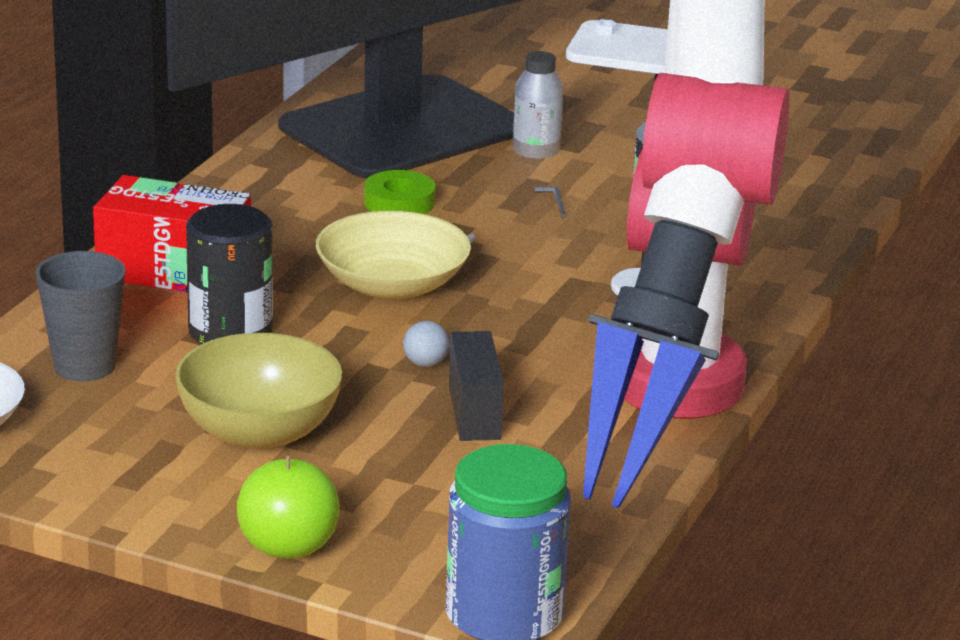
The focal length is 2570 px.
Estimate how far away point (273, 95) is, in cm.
466.9
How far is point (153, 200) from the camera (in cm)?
232.5
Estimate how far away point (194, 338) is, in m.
2.242
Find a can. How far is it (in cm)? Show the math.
Position in the image: (229, 272)
Edges: (229, 203), (229, 335)
Apparent size = 335 - 203 = 132 px
Real size ≈ 11.5 cm
Depth = focal length · real size / apparent size = 2570 · 11.5 / 132 = 223.9 cm
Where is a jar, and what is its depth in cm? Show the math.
Position in the image: (507, 543)
Edges: (448, 540), (567, 544)
Apparent size = √((567 - 448)² + (544 - 540)²) = 119 px
Real size ≈ 8.5 cm
Depth = focal length · real size / apparent size = 2570 · 8.5 / 119 = 183.6 cm
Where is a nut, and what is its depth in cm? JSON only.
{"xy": [606, 27], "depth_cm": 226.4}
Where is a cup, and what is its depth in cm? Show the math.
Position in the image: (82, 312)
Edges: (80, 251), (80, 380)
Apparent size = 380 - 251 = 129 px
Real size ≈ 11.1 cm
Depth = focal length · real size / apparent size = 2570 · 11.1 / 129 = 221.1 cm
